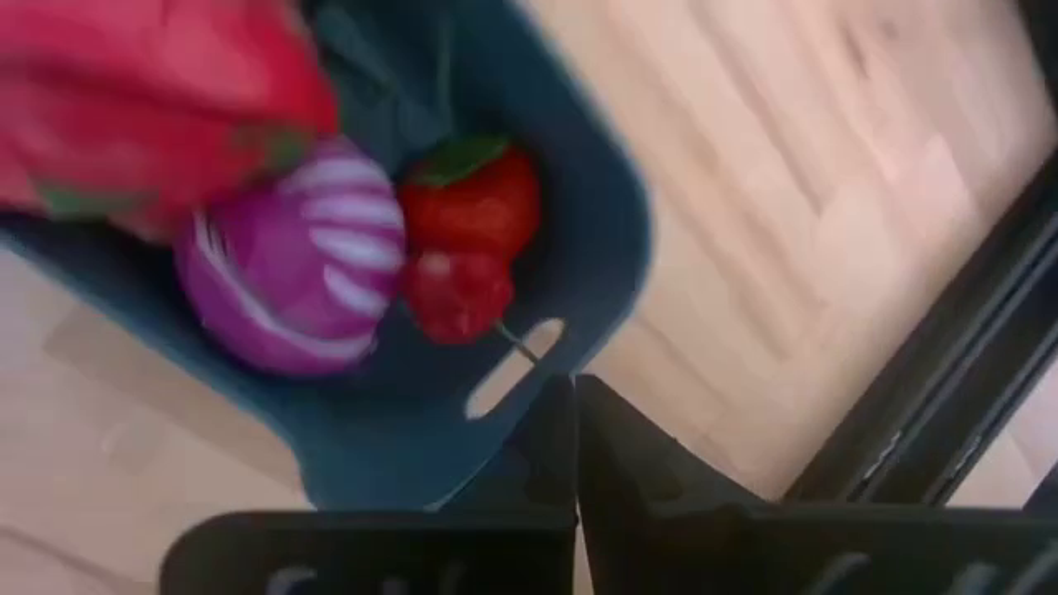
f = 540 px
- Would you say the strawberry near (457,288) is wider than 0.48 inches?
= yes
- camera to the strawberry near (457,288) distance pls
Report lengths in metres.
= 0.129
